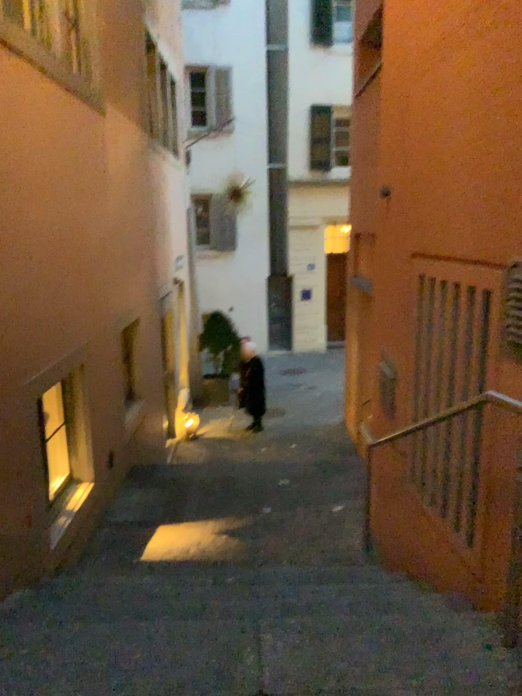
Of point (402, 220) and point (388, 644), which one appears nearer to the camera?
point (388, 644)

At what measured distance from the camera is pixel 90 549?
389 centimetres

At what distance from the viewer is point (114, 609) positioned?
2.43 meters

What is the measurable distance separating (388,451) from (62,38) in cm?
353

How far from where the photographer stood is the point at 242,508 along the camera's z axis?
15.6 ft

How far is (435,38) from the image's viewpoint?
8.63 feet

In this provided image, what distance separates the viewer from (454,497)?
2.59m

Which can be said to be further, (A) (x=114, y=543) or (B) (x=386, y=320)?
(A) (x=114, y=543)

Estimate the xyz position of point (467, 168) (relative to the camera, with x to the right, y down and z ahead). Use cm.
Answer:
(85, -70, 236)

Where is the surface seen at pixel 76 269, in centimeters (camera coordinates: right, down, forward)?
(-132, -51, 418)

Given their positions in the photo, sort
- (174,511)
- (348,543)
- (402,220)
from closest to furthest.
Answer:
(402,220) < (348,543) < (174,511)

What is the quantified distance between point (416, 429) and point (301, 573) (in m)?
0.97

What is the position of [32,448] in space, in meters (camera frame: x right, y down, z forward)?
(-1.28, 0.61, 3.26)

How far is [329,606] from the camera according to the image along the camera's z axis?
2453 mm

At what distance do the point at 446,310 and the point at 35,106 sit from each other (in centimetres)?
260

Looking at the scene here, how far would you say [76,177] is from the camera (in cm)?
420

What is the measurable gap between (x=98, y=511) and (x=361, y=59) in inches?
153

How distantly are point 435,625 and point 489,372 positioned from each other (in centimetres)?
99

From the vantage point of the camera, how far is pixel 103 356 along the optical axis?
4.98 meters

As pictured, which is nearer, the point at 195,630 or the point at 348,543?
the point at 195,630

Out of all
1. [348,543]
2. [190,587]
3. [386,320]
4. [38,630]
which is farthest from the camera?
[348,543]

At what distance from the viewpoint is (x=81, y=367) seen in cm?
436

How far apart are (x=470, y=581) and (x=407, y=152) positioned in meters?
2.08
